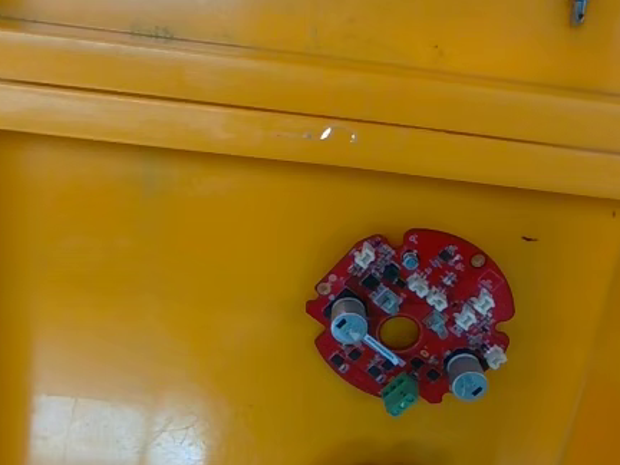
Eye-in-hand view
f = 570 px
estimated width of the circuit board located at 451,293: 9 cm
